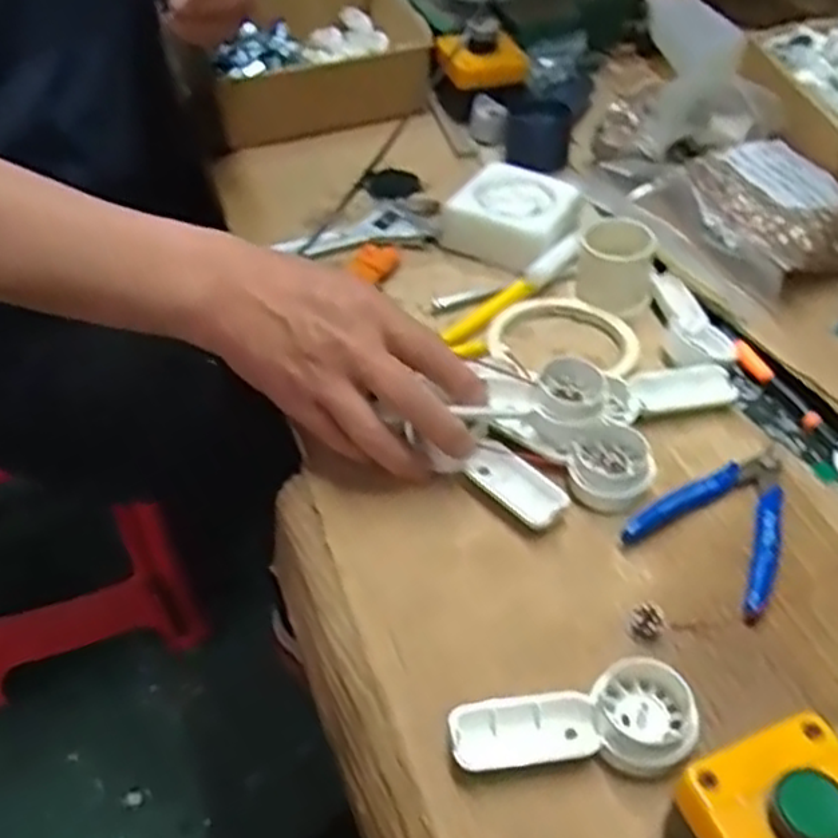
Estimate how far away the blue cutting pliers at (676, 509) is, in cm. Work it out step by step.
Edges: (752, 456), (752, 624)
Real size across the line of sight: about 9.5 cm
Apparent size = 624 - 456 = 168 px
Focal length: about 880 px
Distance from the camera = focal length * real size / apparent size = 880 * 9.5 / 168 = 49.8 cm
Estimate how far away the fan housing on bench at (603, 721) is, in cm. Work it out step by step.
Edges: (447, 717), (699, 717)
Real size across the line of sight: about 11.5 cm
Apparent size = 699 - 447 = 252 px
Distance from the camera = focal length * real size / apparent size = 880 * 11.5 / 252 = 40.2 cm
